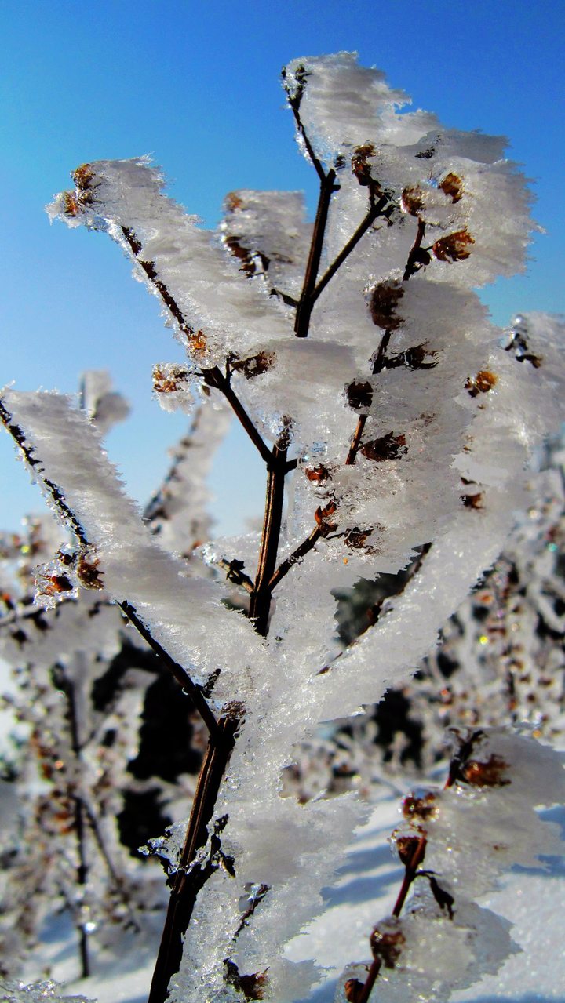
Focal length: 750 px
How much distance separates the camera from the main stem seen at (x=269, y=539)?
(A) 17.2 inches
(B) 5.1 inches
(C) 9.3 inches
B
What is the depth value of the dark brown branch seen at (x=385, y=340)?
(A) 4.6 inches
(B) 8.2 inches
A
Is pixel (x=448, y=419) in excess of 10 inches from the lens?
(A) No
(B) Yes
A
